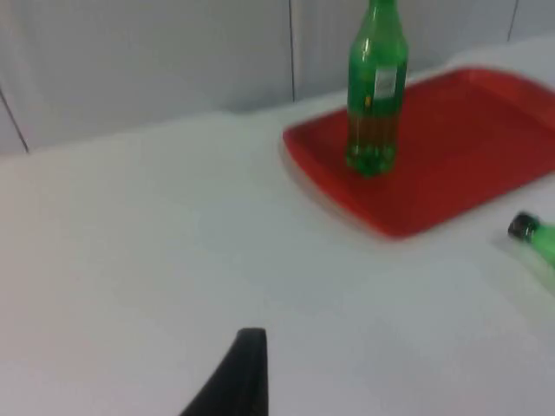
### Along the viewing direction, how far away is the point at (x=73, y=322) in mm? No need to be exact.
515

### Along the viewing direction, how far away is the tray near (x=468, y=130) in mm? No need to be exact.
736

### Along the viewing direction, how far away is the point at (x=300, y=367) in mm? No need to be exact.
468

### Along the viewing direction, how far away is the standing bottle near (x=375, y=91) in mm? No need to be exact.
579

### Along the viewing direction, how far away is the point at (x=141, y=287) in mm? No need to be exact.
546

